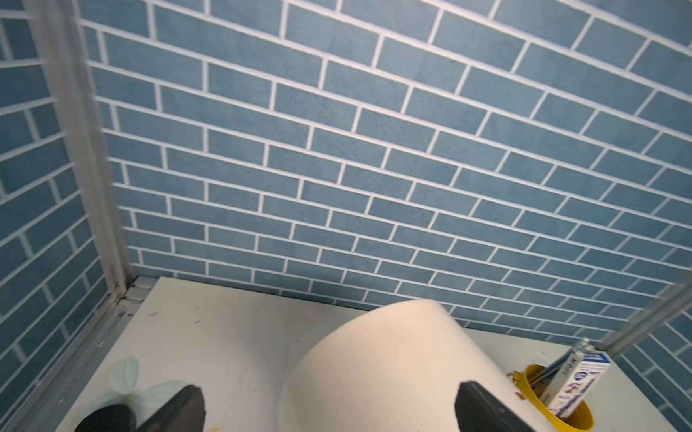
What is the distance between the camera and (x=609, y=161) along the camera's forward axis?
487 mm

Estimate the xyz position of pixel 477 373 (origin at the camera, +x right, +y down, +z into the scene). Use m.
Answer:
(0.112, 0.127, 0.225)

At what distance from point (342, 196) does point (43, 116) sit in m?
0.41

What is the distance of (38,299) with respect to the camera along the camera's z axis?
0.34 metres

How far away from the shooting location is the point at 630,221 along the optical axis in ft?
1.82

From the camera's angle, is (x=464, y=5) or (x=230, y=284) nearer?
(x=464, y=5)

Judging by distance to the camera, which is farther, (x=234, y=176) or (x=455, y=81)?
(x=234, y=176)

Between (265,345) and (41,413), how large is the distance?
307 millimetres

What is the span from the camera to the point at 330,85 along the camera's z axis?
39.1 centimetres

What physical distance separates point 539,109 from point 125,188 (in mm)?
673

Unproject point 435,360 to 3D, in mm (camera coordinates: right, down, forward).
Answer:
(76, 116, 224)

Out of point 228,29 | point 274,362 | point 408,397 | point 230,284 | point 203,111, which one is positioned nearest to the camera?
point 408,397

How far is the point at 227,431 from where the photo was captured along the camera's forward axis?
33.5 centimetres

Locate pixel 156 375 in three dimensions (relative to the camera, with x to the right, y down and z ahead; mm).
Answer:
(-285, 224, 365)

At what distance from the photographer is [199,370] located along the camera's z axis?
15.26 inches

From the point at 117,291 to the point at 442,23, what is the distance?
0.68m

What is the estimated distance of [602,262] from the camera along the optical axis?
1.984 ft

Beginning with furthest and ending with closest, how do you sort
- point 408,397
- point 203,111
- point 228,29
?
1. point 203,111
2. point 228,29
3. point 408,397

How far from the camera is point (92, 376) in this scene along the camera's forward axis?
0.35m

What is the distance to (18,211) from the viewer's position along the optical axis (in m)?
0.30

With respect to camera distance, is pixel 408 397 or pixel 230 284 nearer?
pixel 408 397

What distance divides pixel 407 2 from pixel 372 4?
4.5 cm

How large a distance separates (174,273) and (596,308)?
3.240ft
